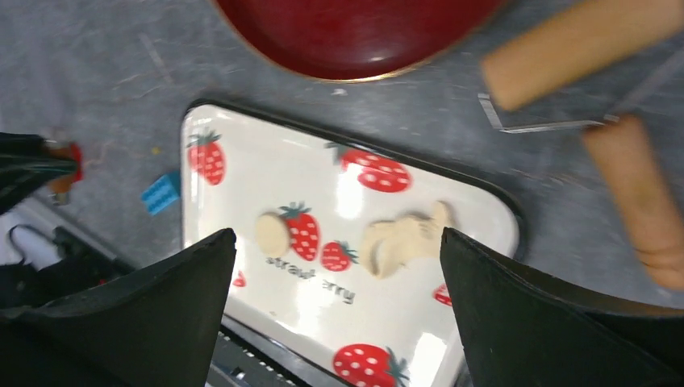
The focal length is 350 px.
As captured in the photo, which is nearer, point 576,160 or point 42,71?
point 576,160

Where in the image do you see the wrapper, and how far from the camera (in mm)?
[272,234], 381 mm

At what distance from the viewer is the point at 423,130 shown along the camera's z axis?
0.28 m

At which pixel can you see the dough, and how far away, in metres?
(401,239), 0.309 metres

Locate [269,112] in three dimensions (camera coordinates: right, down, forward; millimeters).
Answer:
(-69, -81, 342)

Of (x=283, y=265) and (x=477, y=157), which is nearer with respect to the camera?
(x=477, y=157)

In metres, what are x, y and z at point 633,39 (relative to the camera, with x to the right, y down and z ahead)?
(0.156, -0.083, 0.183)

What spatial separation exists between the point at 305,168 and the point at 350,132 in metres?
0.06

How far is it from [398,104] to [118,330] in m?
0.25

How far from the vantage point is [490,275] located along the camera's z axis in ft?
0.32

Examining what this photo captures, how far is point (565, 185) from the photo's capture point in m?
0.25

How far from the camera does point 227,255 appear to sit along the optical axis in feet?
0.45

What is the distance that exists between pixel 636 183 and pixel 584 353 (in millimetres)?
198

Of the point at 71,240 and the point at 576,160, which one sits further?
the point at 71,240

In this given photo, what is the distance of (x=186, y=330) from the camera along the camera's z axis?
0.10 meters

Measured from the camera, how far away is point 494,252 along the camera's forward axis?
0.11m

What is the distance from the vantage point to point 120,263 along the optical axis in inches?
21.76

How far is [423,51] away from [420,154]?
80 millimetres

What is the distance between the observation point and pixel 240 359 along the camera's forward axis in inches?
19.03
